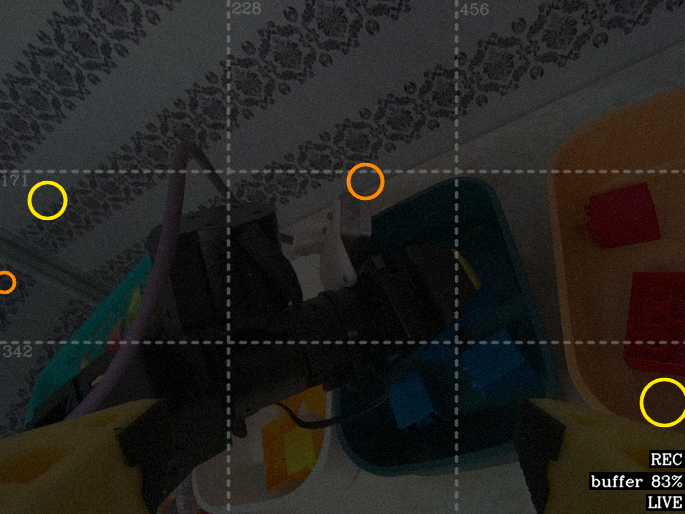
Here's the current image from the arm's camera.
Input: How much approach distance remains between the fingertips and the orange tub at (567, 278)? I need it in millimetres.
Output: about 173 mm
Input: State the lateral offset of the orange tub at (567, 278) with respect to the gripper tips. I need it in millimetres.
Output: 148 mm right
